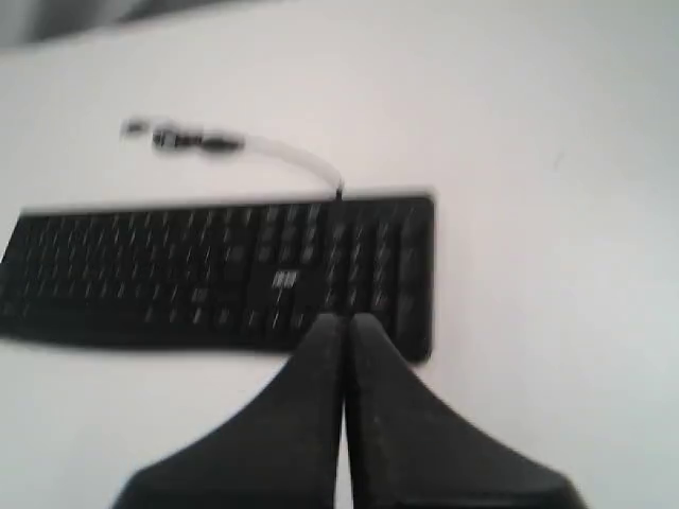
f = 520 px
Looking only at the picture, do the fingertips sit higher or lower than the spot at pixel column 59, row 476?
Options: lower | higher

higher

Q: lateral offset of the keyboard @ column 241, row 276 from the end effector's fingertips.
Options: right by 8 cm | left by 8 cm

left by 8 cm

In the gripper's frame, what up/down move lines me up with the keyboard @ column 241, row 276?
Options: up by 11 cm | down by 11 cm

down by 11 cm

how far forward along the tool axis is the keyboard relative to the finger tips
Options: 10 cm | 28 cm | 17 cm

28 cm

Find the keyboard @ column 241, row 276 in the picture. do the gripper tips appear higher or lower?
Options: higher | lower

lower

